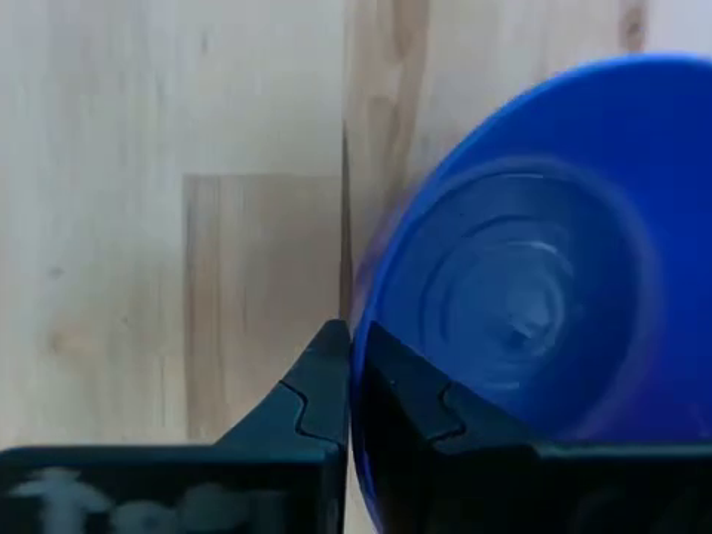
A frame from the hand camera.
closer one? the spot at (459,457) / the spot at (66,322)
the spot at (459,457)
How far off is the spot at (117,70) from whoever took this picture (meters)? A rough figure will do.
0.12 m
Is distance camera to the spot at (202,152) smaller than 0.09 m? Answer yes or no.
no
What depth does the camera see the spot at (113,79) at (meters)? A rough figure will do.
0.12 m
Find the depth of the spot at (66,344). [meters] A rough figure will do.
0.12 m
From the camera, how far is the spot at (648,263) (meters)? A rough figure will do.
0.14 m
